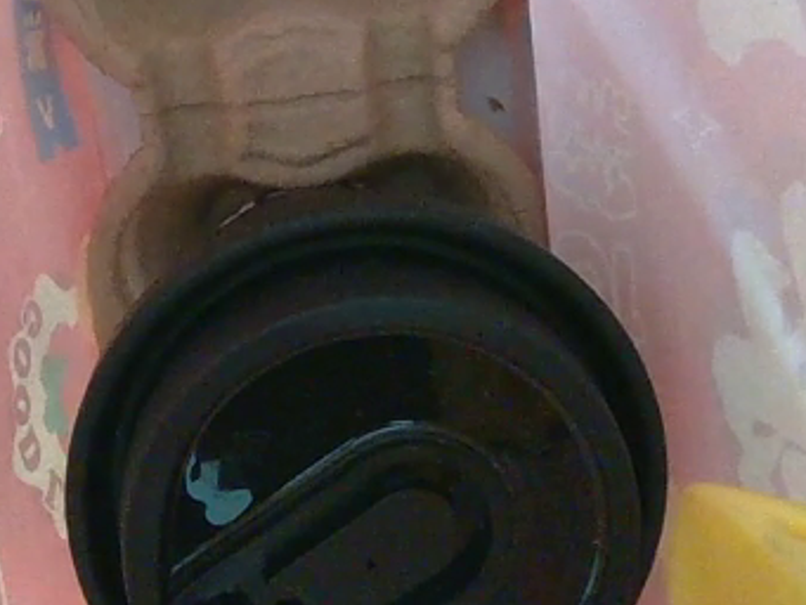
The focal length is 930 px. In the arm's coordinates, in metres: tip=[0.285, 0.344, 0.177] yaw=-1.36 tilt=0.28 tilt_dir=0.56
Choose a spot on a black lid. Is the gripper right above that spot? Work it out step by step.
Black lid: pixel (369, 497)
Where the gripper would land: (330, 407)
Offset right in the image: about 0.005 m
Offset up in the image: about -0.011 m
Image right, in the arm's axes = (cos(yaw), sin(yaw)) = (cos(-1.36), sin(-1.36)) = (0.209, -0.978)
Image up, in the arm's axes = (-sin(yaw), cos(yaw)) = (0.978, 0.209)
Move = offset right * image right + offset up * image up = 0.005 * (0.209, -0.978) + (-0.011) * (0.978, 0.209) = (-0.010, -0.007) m
New position = tip + move = (0.285, 0.344) + (-0.010, -0.007) = (0.275, 0.337) m
Length of the move = sqrt((-0.010)^2 + (-0.007)^2) = 0.012 m
Lined up (within 0.02 m)? 0.012 < 0.02, so yes
